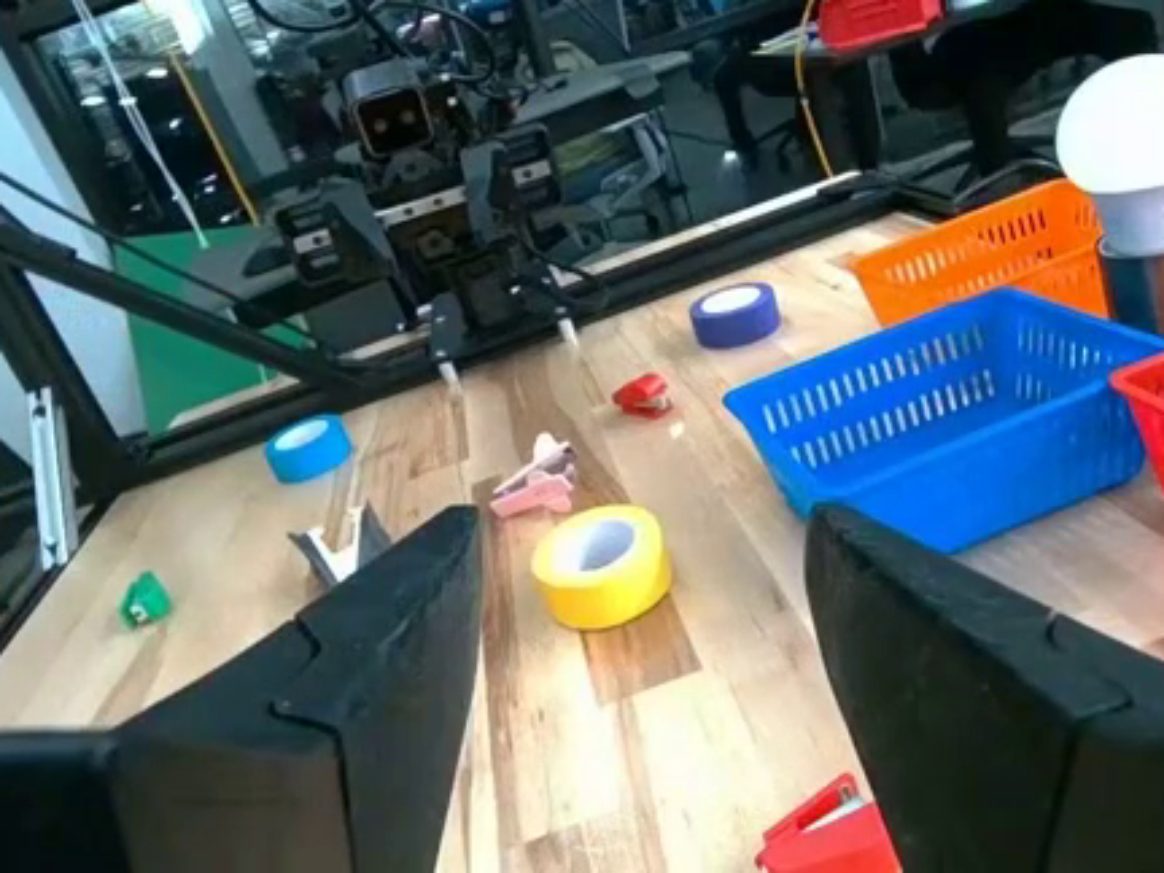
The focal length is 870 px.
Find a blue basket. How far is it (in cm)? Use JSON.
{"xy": [992, 443], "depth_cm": 32.1}
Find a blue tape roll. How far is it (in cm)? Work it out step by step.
Location: (308, 445)
Edge pixels: (268, 462), (347, 436)
Size in pixels = √((347 - 268)² + (462 - 436)²) = 83 px
Actual size ≈ 6.0 cm
Depth = focal length · actual size / size in pixels = 870 · 6.0 / 83 = 62.9 cm
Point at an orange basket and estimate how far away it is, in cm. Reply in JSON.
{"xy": [1022, 243], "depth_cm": 54.2}
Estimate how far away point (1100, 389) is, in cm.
32.2
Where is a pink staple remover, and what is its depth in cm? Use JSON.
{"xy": [537, 486], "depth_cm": 48.1}
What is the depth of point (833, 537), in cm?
9.6
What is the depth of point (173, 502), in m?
0.688
